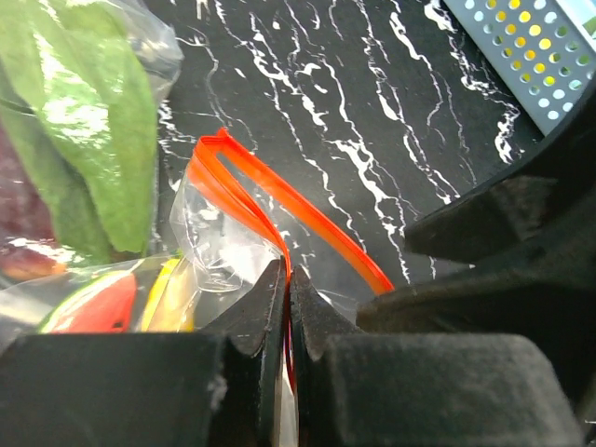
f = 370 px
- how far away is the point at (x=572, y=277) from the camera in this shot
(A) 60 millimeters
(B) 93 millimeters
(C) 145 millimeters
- (B) 93 millimeters
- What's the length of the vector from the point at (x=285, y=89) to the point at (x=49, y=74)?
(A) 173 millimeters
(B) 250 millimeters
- (A) 173 millimeters
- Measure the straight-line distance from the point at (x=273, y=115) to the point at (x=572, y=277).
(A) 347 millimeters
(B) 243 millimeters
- (B) 243 millimeters
